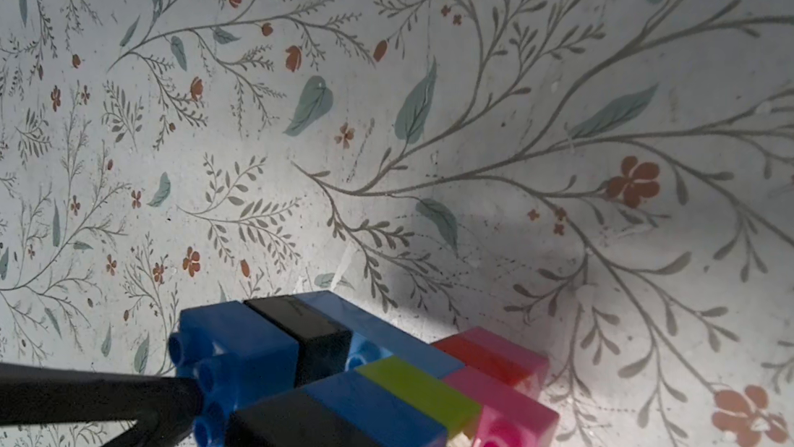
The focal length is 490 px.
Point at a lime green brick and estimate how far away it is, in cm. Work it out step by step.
Position in the image: (420, 390)
Edge pixels: (381, 360), (474, 428)
Size in pixels = √((474 − 381)² + (428 − 360)²) = 115 px
Real size ≈ 3.0 cm
Distance from the camera = focal length × real size / size in pixels = 490 × 3.0 / 115 = 12.8 cm
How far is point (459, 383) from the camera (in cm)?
13.7
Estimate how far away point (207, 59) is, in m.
0.270
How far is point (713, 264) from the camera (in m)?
0.151
